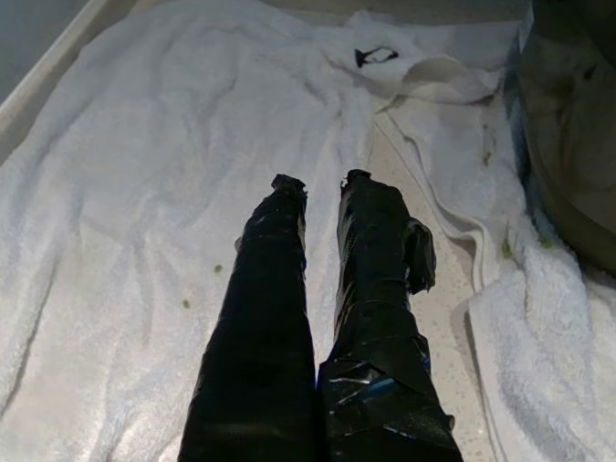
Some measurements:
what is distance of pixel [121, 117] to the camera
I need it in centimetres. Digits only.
54.4

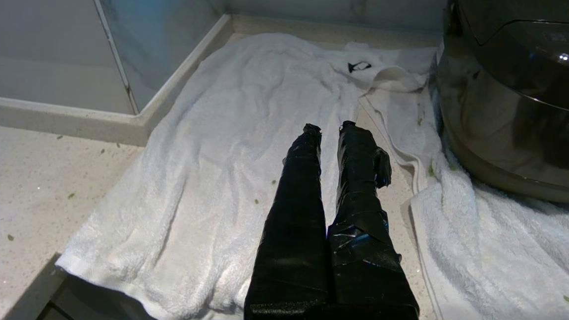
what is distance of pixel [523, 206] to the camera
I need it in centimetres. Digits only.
38.9

